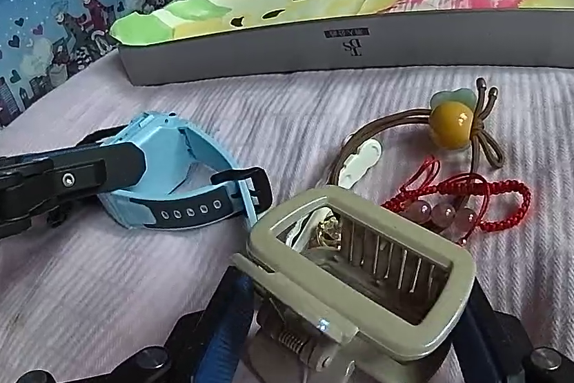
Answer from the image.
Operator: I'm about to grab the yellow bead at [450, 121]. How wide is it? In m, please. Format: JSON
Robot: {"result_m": 0.015}
